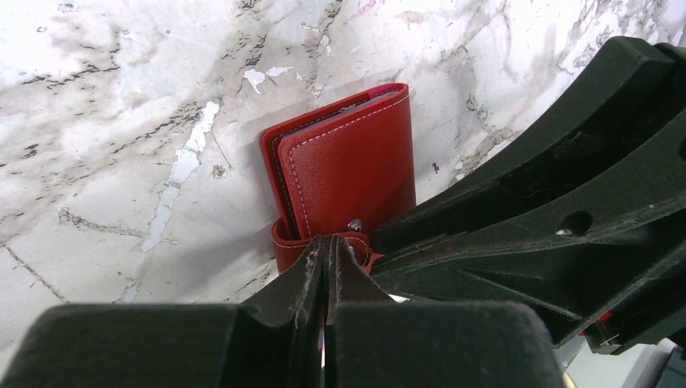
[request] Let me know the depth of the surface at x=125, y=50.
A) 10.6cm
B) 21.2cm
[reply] A
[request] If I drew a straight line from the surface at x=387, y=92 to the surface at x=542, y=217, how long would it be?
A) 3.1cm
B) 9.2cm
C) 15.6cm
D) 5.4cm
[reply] B
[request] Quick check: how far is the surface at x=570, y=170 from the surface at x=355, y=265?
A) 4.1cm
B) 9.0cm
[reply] B
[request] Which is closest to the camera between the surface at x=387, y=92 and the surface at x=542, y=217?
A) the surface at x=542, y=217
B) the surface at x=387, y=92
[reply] A
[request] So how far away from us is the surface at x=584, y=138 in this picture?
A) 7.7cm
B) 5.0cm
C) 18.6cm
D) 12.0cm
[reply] D
